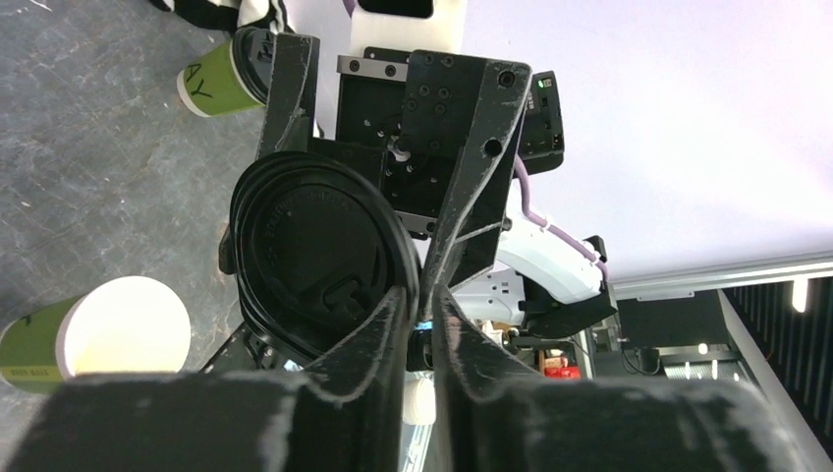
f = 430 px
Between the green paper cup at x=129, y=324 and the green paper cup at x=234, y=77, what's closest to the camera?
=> The green paper cup at x=129, y=324
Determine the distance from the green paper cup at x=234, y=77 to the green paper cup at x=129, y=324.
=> 0.291 metres
